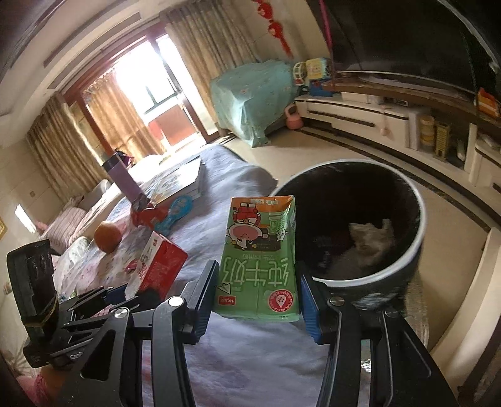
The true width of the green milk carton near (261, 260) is 4.3 cm.
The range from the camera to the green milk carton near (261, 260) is 10.8 cm.
